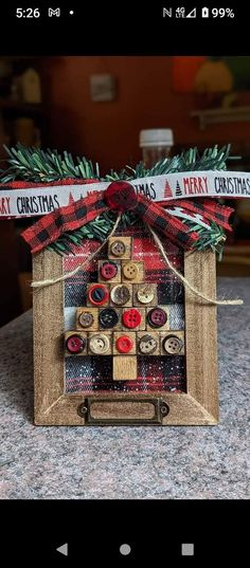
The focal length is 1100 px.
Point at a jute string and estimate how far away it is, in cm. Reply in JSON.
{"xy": [164, 256], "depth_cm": 78.3}
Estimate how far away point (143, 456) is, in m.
0.754
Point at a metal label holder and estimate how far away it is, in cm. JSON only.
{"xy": [123, 419], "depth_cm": 79.7}
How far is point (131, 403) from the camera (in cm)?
79.4
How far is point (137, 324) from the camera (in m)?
0.777
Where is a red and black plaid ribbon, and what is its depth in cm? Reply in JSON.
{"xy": [124, 202], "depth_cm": 77.0}
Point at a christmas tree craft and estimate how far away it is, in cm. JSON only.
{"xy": [123, 315], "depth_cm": 77.8}
